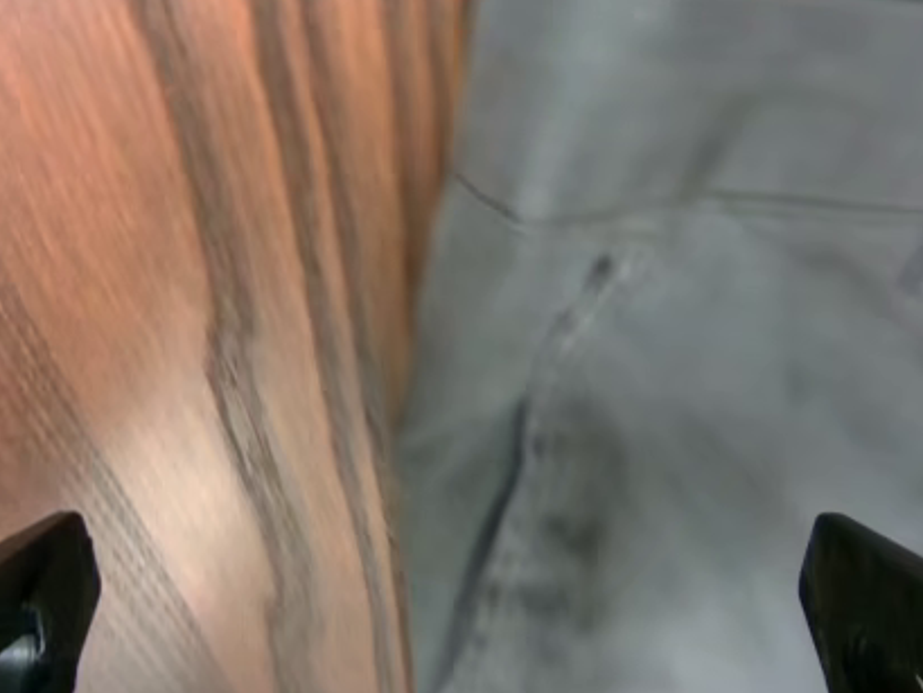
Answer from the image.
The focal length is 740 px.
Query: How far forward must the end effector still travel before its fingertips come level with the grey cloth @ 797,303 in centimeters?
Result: Around 6 cm to go.
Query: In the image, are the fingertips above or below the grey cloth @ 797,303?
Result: In the image, the fingertips are below the grey cloth @ 797,303.
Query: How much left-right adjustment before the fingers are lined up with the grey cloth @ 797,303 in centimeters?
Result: It's 7 cm right.
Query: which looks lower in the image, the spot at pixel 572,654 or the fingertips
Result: The spot at pixel 572,654 is lower in the image.
